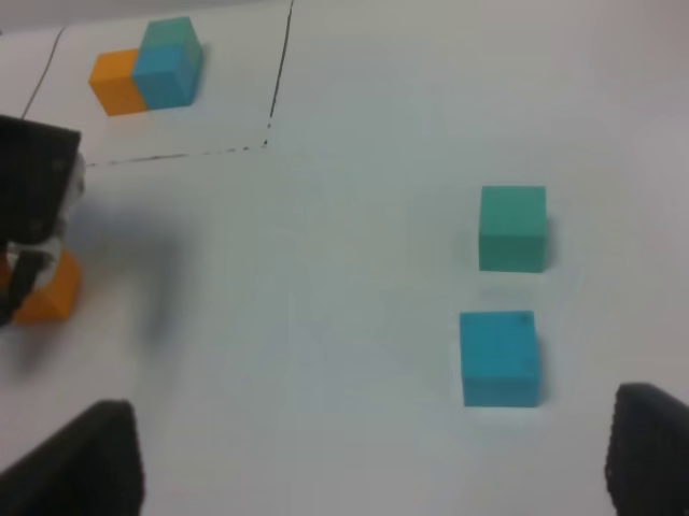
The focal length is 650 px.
> Checking: how far is the teal cube at (512, 228) from my camera right now? Answer in metres.
About 0.394 meters.
> Does the camera see the spot at pixel (379, 460) from a shorter distance than the template at (146, 67)? True or false?
True
> Estimate how far from the lens the spot at pixel (642, 59) is. Answer in metres.
The camera is 0.529 meters from the spot at pixel (642, 59).
> The spot at pixel (116, 295) vs the spot at pixel (225, 84): is the first one nearer the camera? True or false?
True
